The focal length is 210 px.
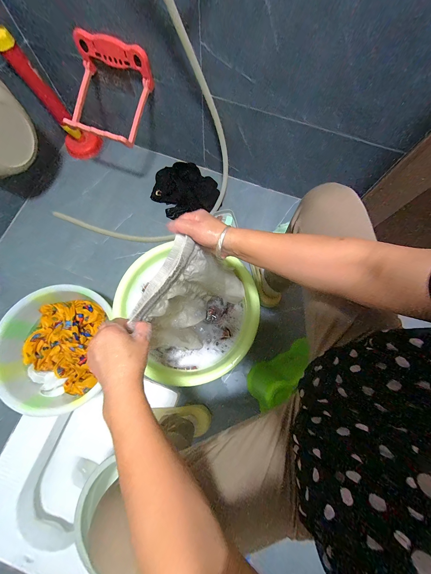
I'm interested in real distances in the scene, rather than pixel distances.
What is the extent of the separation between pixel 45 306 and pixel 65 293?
0.087 meters

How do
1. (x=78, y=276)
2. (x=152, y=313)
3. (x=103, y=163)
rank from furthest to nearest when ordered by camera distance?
(x=103, y=163) → (x=78, y=276) → (x=152, y=313)

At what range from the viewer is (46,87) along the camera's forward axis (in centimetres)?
76.0

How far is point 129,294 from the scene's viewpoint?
64.7cm

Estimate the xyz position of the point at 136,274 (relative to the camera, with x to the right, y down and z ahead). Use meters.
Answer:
(-0.243, -0.039, 0.659)

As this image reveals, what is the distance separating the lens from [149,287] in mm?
410

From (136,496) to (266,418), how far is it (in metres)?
0.261

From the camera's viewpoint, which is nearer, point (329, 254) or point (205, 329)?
point (329, 254)

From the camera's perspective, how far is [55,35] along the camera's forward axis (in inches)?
27.48

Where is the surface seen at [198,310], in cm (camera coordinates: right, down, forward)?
(-5.0, 7.1, 64.1)

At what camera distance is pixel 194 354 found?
631mm

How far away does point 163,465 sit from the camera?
0.226 metres

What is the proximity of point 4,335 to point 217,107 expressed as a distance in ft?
3.132

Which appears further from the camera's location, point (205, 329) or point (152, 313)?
point (205, 329)

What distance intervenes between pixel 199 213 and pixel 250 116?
1.714 ft

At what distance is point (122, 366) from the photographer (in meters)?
0.272

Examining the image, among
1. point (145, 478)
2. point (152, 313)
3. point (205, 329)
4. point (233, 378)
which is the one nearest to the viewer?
point (145, 478)

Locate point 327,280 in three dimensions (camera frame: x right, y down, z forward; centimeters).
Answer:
(16.0, -0.9, 30.7)

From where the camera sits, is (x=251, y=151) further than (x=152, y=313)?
Yes

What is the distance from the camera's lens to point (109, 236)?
847 mm

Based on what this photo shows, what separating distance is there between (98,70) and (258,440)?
111.7 centimetres

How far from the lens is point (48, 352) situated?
2.099 ft

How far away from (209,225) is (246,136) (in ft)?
1.901
